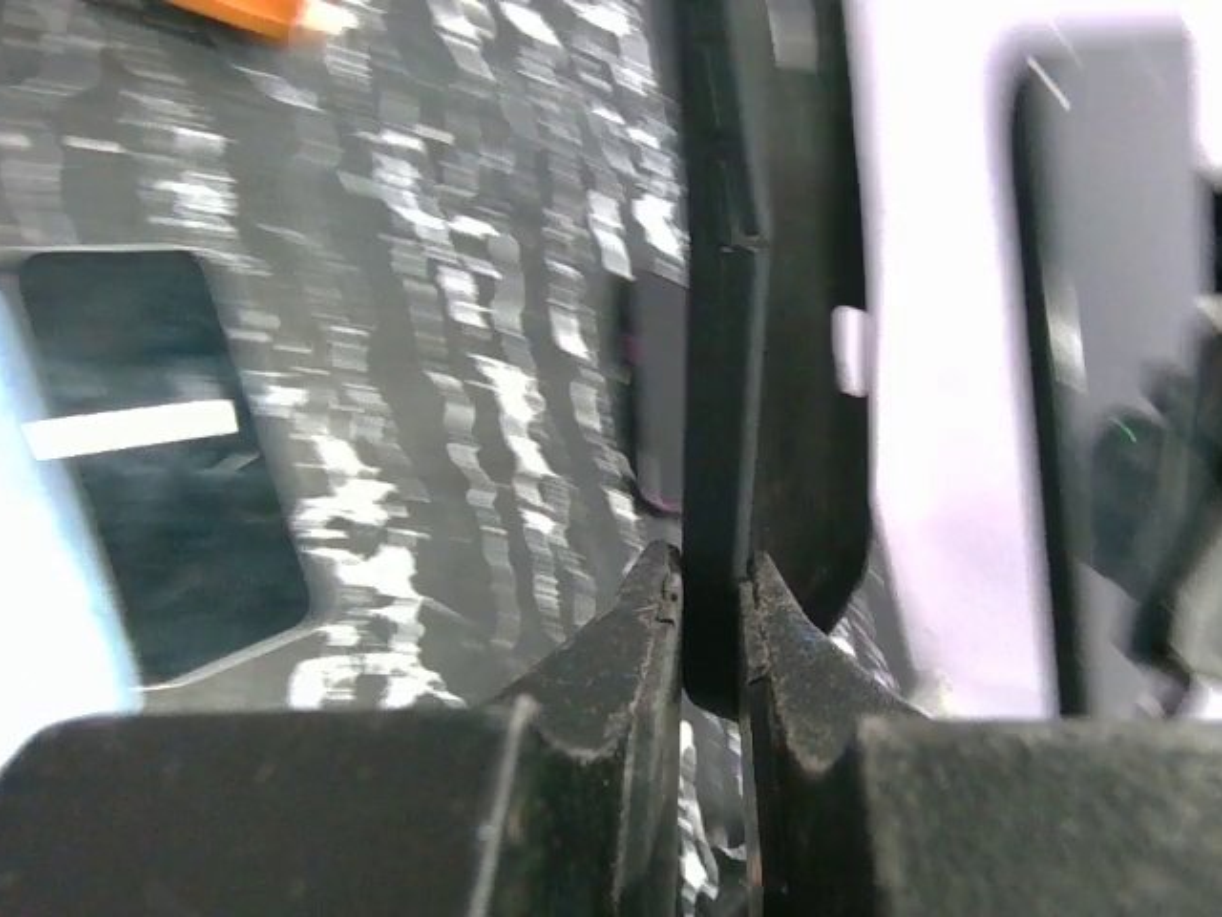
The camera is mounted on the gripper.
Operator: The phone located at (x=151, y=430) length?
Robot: 144 millimetres.
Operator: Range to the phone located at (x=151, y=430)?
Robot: It's 276 millimetres away.
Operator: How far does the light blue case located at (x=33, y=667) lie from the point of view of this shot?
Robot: It's roughly 242 millimetres from the lens.
